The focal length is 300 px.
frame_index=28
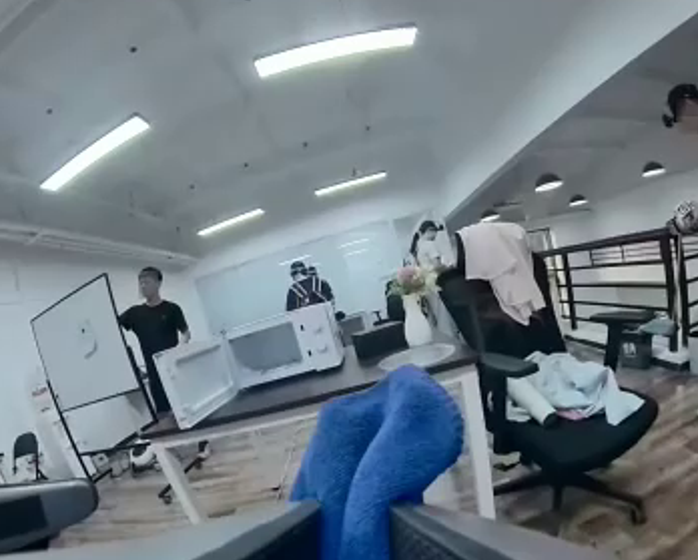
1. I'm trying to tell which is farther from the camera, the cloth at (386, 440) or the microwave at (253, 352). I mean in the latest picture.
microwave
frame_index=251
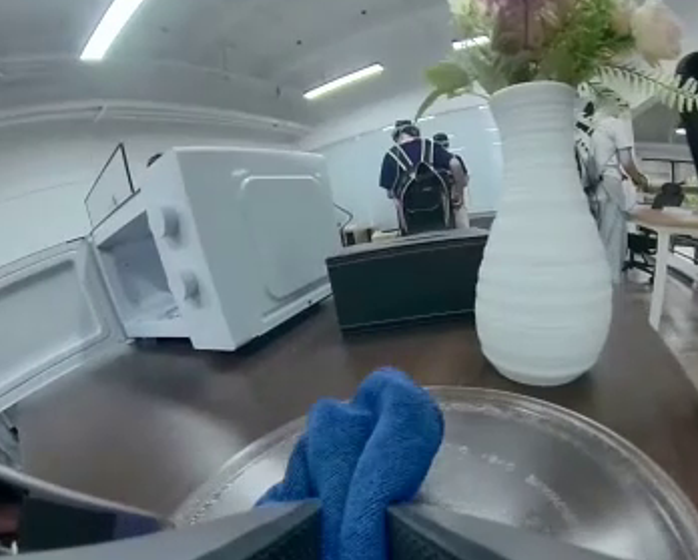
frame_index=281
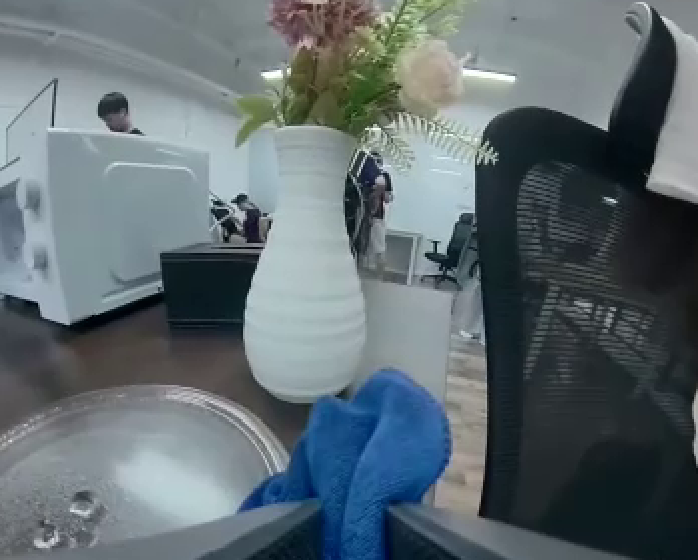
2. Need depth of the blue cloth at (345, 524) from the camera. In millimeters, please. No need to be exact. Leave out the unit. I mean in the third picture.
81
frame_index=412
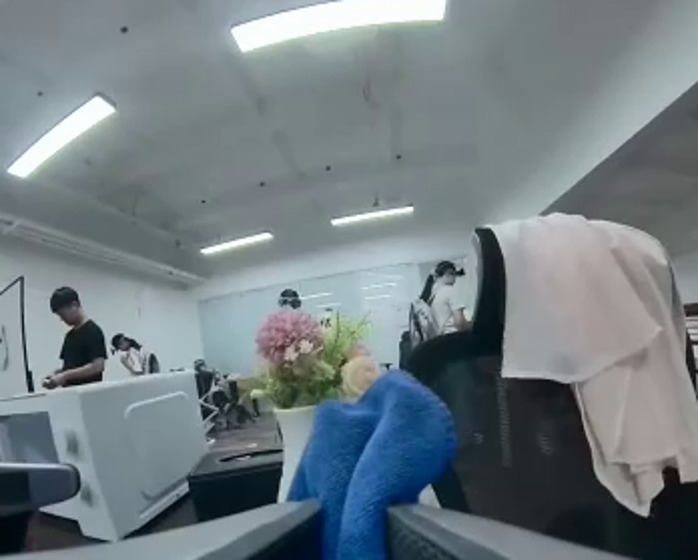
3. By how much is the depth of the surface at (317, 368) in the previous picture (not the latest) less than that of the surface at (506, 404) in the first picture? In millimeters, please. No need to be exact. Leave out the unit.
613
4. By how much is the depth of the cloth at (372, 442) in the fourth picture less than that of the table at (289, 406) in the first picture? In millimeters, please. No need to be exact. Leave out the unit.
753
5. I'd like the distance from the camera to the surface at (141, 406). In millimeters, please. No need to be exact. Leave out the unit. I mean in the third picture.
193
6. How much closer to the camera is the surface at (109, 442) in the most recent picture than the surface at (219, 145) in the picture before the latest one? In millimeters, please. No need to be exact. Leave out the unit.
4830
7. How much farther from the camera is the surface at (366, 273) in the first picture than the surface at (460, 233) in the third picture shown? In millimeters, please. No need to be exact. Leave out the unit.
1383
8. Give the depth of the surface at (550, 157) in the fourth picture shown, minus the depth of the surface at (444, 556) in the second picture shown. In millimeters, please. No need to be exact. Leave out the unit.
2768
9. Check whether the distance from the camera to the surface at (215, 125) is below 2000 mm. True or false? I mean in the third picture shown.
False
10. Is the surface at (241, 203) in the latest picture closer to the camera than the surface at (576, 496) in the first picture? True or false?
False
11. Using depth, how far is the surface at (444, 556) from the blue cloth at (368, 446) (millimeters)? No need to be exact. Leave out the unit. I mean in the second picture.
51
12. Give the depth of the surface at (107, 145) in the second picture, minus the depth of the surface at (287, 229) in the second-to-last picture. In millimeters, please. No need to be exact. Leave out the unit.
2824
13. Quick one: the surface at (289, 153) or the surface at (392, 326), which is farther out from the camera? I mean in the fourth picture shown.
surface at (392, 326)
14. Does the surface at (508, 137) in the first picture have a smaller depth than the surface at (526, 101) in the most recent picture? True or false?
False
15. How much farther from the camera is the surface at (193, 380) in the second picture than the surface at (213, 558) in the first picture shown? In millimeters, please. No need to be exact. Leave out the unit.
279
